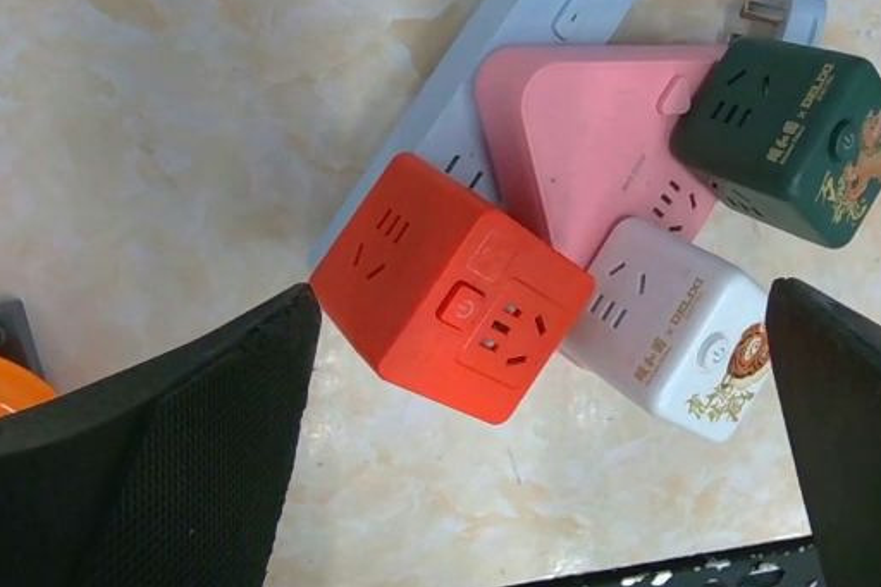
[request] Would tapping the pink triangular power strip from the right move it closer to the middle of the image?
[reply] Yes
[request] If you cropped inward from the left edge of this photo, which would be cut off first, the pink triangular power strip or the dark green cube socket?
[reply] The pink triangular power strip
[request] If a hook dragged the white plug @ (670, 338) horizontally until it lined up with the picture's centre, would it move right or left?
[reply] Left
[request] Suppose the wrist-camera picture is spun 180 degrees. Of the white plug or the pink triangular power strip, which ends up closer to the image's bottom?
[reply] The pink triangular power strip
